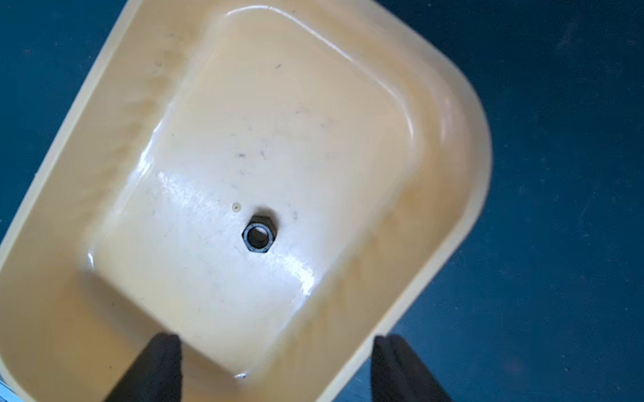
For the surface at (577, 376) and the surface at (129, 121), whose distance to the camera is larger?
the surface at (577, 376)

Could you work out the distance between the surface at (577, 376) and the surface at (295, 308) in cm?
16.0 centimeters

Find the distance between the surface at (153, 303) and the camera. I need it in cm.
24.3 centimeters

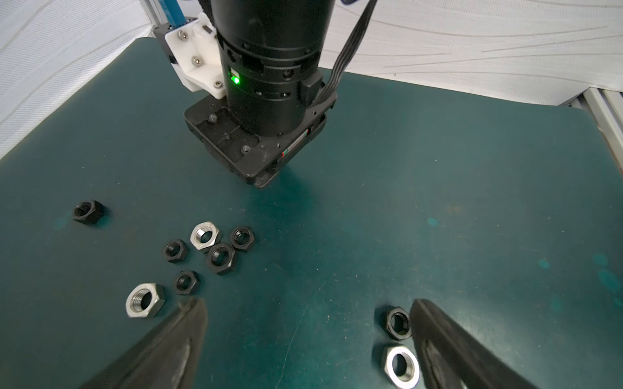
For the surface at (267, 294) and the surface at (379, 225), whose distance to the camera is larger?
the surface at (379, 225)

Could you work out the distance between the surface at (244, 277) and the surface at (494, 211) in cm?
25.9 centimeters

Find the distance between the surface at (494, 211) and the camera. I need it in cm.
22.8 centimeters

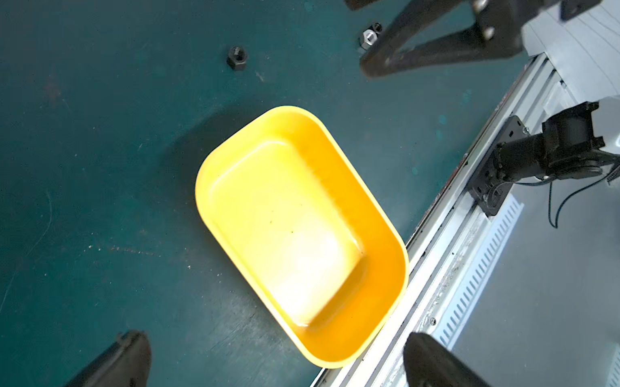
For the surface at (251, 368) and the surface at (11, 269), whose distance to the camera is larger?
the surface at (251, 368)

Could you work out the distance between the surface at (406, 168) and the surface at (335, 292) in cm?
20.7 centimeters

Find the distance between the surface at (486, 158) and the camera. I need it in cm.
50.5 centimeters

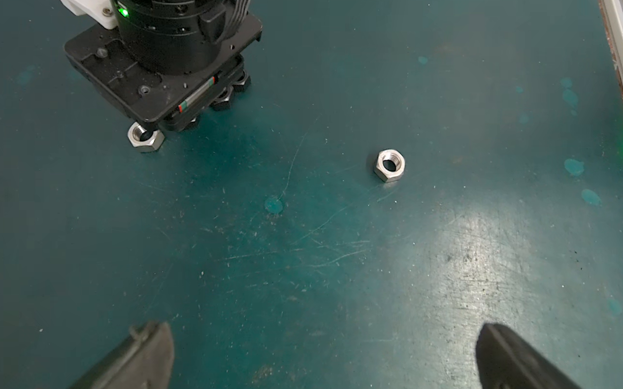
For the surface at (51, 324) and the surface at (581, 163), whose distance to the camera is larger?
the surface at (581, 163)

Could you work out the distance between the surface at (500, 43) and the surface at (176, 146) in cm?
34.3 centimeters

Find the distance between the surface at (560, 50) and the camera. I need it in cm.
33.1 centimeters

